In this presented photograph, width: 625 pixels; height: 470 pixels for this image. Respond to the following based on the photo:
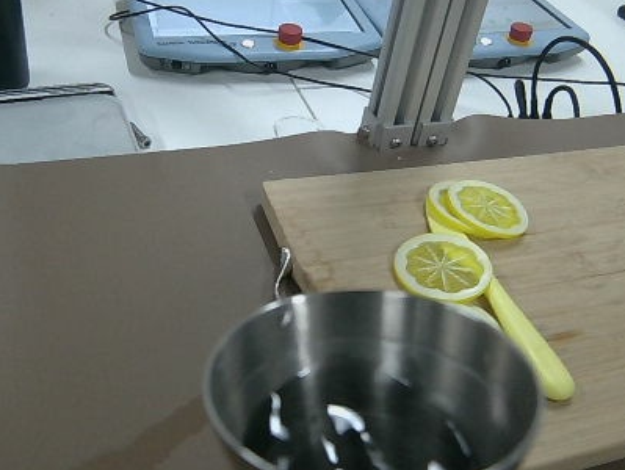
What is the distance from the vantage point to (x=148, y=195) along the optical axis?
0.496 meters

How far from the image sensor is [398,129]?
0.559 metres

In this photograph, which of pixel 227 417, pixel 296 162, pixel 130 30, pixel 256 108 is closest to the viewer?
pixel 227 417

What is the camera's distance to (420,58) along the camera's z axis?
1.726 ft

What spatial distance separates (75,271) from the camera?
0.435m

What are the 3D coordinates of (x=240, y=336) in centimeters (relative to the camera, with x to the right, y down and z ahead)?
(-2.2, 3.0, 22.0)

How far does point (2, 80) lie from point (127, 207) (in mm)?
343

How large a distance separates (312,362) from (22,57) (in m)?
0.629

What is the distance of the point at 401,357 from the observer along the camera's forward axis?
9.24 inches

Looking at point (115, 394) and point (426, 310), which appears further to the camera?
point (115, 394)

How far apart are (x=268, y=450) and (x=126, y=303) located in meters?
0.222

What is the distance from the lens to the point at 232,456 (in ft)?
0.628

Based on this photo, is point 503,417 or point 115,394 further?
point 115,394

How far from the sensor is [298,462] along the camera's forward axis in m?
0.225

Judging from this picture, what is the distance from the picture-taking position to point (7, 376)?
1.227 ft

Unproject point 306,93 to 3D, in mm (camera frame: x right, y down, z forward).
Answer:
(-7, -162, 825)

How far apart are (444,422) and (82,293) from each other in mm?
264

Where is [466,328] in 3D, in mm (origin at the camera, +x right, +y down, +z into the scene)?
(47, 28, 225)

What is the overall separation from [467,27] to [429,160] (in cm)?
10.4

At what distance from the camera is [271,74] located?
2.779ft

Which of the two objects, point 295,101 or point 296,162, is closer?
point 296,162

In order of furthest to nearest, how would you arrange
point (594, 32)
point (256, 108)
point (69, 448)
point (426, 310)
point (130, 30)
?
point (594, 32) > point (130, 30) > point (256, 108) > point (69, 448) > point (426, 310)

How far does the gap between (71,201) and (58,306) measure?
0.093 m
